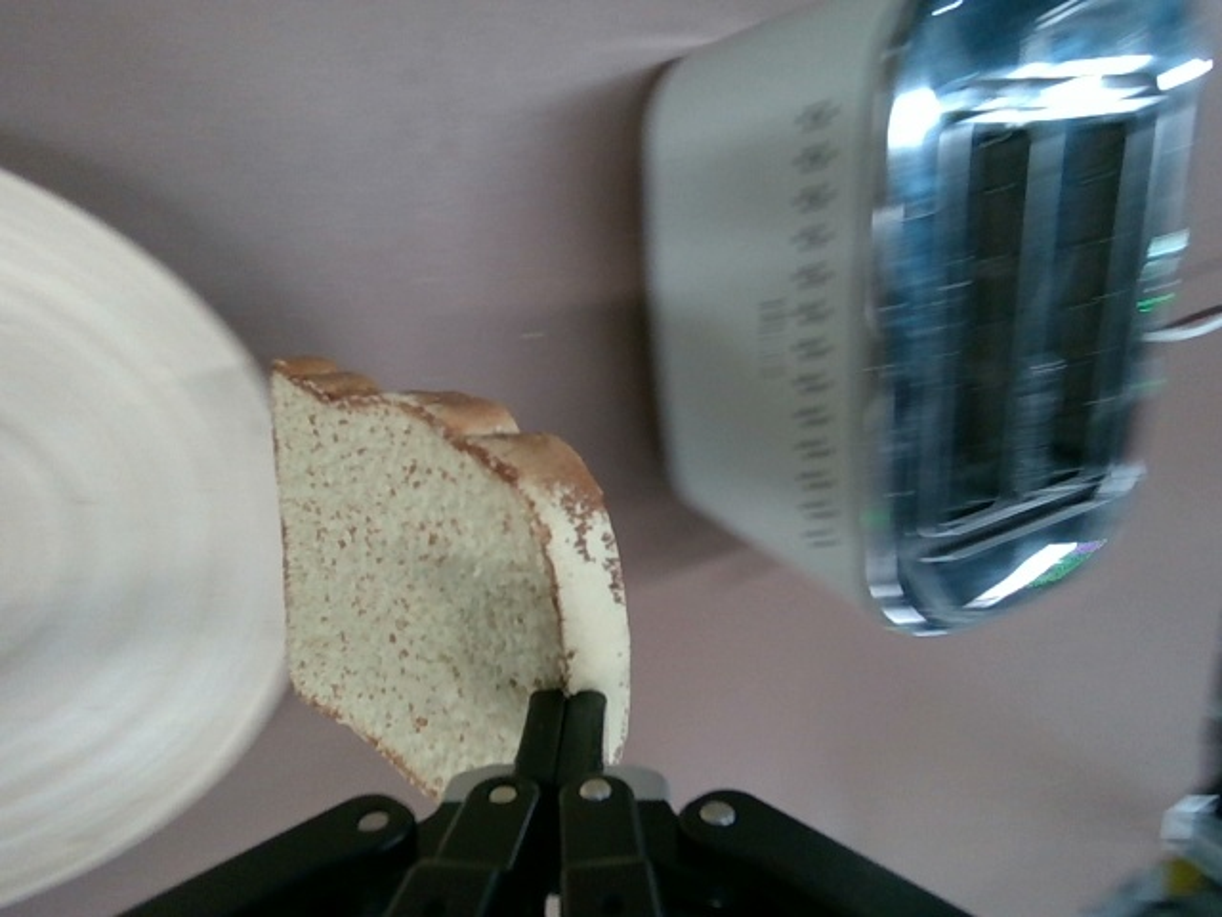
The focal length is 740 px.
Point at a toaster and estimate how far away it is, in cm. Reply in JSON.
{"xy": [919, 224], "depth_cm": 23.2}
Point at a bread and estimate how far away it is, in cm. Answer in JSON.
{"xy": [455, 583], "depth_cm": 17.2}
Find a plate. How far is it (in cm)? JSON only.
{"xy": [142, 602], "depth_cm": 31.6}
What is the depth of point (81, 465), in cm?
29.6
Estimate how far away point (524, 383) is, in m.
0.377
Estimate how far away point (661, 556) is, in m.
0.445
